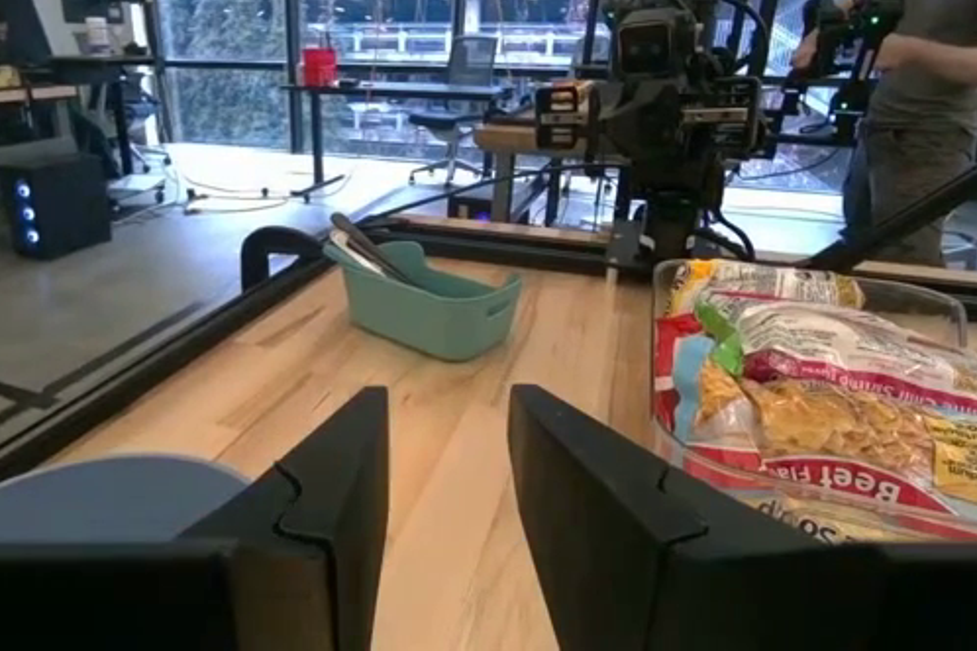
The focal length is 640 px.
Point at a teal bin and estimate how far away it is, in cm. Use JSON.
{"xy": [450, 320], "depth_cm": 49.8}
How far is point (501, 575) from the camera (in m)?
0.310
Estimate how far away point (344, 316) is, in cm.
60.6
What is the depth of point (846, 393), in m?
0.261
